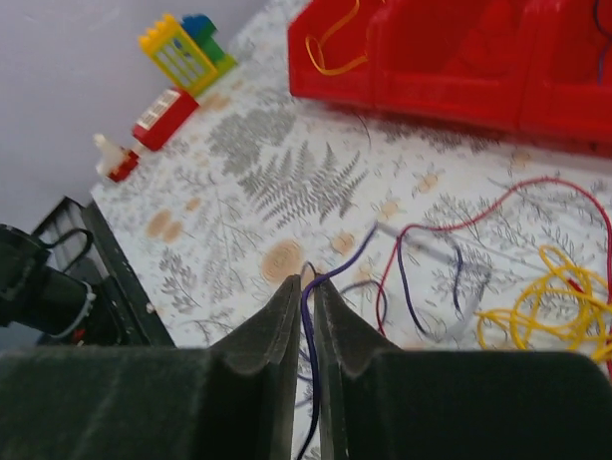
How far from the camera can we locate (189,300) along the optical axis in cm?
35.8

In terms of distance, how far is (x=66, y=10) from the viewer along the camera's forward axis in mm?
588

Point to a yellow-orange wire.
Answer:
(328, 72)

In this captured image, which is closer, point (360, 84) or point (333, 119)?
point (360, 84)

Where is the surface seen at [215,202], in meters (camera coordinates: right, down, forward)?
(-0.098, -0.030, 0.428)

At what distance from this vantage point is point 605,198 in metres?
0.217

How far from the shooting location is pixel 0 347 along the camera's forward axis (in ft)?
1.707

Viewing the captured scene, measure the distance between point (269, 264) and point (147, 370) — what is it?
0.297 meters

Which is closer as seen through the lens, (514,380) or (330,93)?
(514,380)

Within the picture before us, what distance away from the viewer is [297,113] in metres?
0.440

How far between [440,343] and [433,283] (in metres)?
0.039

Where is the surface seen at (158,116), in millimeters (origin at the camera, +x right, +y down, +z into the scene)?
(-216, -167, 577)

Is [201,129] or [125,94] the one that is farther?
[125,94]

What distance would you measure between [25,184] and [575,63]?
0.737 m

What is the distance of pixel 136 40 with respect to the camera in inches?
25.71

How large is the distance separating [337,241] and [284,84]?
27.6 cm

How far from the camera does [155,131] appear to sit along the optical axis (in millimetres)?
577

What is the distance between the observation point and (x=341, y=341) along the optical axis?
81 millimetres
